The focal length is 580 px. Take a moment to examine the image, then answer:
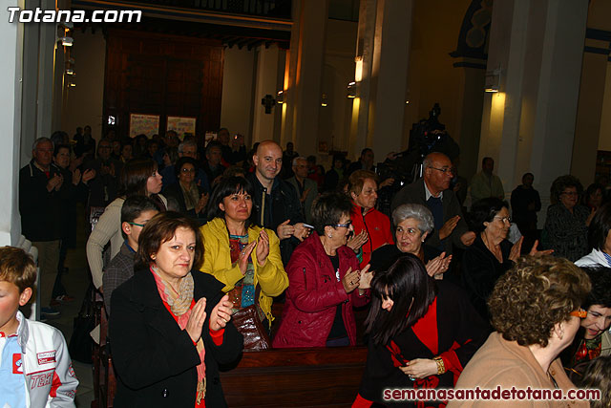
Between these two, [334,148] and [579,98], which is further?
[334,148]

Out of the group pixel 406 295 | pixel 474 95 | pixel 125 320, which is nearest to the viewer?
pixel 125 320

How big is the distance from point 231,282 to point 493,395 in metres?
2.04

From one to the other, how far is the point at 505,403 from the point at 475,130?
1611cm

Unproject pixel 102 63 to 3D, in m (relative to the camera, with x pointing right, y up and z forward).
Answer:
(-8.56, 5.92, 24.55)

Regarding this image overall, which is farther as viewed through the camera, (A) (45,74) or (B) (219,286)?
(A) (45,74)

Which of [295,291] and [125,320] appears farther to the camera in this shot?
[295,291]

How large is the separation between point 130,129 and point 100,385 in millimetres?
22087

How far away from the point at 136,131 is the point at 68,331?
19.9m

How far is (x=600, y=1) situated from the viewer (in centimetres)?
1157

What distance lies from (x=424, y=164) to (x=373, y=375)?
3.13m

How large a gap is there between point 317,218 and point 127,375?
1970 millimetres

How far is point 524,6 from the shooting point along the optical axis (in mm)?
10344

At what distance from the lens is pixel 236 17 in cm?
2248

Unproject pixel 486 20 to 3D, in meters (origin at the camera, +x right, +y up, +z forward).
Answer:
(5.33, 5.41, 17.16)

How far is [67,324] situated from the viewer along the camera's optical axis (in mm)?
6398

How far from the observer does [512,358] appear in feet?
7.11

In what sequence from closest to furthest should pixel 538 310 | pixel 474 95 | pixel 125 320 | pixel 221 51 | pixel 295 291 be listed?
1. pixel 538 310
2. pixel 125 320
3. pixel 295 291
4. pixel 474 95
5. pixel 221 51

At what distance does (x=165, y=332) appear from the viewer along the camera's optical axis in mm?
2650

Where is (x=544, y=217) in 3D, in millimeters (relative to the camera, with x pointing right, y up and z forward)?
(4220, -236, 10266)

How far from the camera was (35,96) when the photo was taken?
762 cm

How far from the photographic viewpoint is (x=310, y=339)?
398 centimetres

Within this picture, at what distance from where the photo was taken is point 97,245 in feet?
15.2
